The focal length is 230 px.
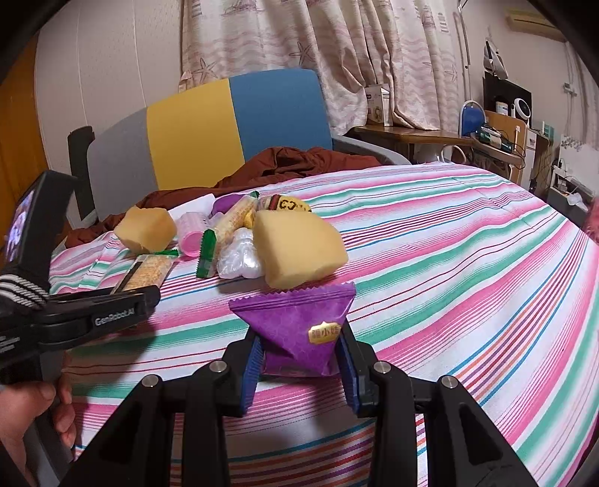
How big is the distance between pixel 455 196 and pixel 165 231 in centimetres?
42.4

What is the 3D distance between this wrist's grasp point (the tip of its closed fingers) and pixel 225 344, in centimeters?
5.9

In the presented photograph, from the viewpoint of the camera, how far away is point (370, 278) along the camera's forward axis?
186mm

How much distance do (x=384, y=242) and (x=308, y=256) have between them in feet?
0.35

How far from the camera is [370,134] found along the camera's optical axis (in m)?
0.90

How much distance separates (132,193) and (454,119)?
186.6 centimetres

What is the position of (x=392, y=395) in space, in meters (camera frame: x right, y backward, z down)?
(0.031, -0.061, 0.043)

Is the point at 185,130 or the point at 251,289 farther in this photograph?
the point at 185,130

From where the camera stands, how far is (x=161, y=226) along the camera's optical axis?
242 millimetres

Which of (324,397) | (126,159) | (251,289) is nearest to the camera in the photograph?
(324,397)

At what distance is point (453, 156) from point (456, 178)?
76.5cm

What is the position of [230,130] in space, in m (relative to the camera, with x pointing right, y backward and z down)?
(-0.261, -0.765, -0.511)

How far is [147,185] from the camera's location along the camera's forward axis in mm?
769

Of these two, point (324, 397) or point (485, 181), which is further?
point (485, 181)

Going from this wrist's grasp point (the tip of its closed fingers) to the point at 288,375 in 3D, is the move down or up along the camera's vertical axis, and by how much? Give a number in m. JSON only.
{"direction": "down", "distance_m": 0.022}

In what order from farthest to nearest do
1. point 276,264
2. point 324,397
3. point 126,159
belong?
1. point 126,159
2. point 276,264
3. point 324,397

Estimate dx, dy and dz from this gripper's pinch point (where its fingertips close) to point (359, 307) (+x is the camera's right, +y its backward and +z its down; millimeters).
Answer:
(44, -33, -3)

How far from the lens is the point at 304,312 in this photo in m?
0.10

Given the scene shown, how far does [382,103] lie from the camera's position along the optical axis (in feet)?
2.90

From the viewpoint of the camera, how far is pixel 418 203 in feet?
0.94

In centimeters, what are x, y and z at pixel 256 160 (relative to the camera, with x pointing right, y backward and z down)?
(-10.4, -53.2, -25.3)

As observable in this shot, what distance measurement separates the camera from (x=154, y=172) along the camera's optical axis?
756 millimetres

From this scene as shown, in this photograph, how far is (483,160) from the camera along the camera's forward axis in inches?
43.45

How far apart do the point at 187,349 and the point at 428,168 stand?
20.68 inches

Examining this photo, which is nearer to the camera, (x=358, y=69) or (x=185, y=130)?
(x=185, y=130)

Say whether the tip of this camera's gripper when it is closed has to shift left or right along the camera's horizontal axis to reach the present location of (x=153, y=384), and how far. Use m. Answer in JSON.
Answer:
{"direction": "left", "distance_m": 0.052}

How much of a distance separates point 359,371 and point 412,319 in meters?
0.09
